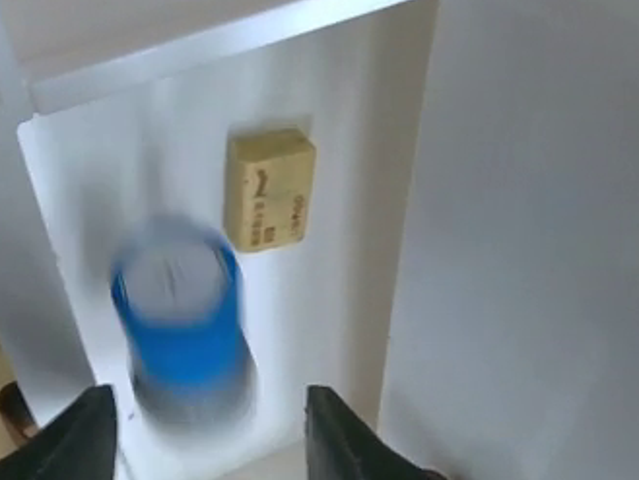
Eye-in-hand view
### does the camera sit more than 25 centimeters from the spot at (265, 24)
Return JSON.
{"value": false}

### Say the depth of the spot at (55, 41). Report lengths in centimeters. Return JSON.
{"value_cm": 11.5}

### Estimate the camera's range to the spot at (286, 203). Report lengths in centimeters. Return JSON.
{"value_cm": 22.2}

### Tell me if the spot at (49, 292) is farther away than the spot at (321, 284). Return JSON.
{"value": false}

### Find the distance between the spot at (288, 117) and the camera. Report lengths in centimeters. Return JSON.
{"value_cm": 22.1}

### depth of the spot at (509, 144)
Report lengths in centimeters. Return JSON.
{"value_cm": 13.0}

